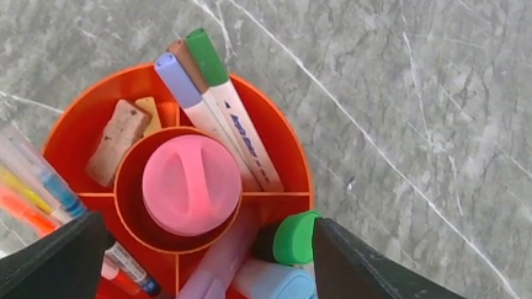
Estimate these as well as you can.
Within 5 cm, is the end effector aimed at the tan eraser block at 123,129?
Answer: nope
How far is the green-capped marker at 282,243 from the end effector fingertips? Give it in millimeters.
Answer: approximately 94 mm
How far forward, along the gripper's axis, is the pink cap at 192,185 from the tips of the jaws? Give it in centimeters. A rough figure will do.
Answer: approximately 4 cm
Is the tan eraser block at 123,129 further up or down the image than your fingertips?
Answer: up
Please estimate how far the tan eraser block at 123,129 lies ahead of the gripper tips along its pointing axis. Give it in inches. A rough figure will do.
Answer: approximately 5 in
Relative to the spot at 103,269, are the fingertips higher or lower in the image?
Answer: higher
